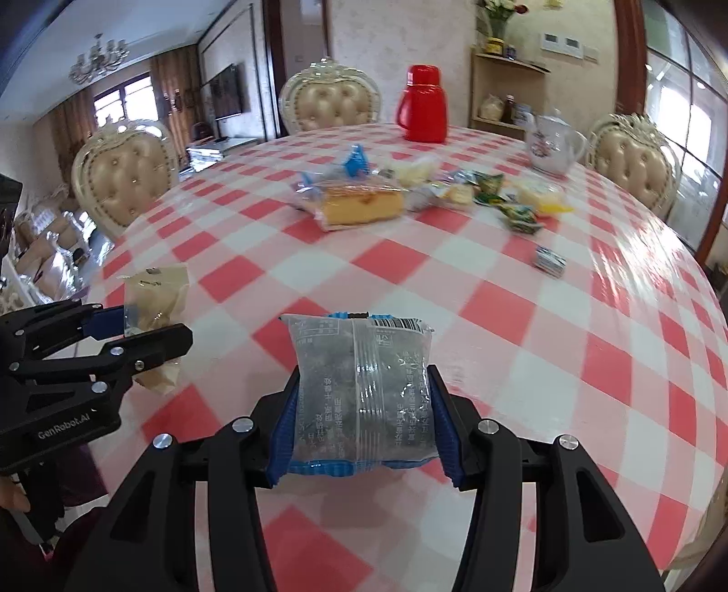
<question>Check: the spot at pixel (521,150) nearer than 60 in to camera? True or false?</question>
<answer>True</answer>
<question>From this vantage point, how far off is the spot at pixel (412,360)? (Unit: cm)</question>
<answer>The depth is 11.2 cm.</answer>
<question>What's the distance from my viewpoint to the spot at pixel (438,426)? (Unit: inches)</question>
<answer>Close to 3.6 in.</answer>
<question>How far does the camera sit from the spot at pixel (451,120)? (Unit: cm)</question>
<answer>Approximately 118.3 cm.</answer>
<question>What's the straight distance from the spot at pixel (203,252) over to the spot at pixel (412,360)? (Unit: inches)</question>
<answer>About 11.6 in.</answer>
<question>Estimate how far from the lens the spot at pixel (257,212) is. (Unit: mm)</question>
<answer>About 362 mm.</answer>
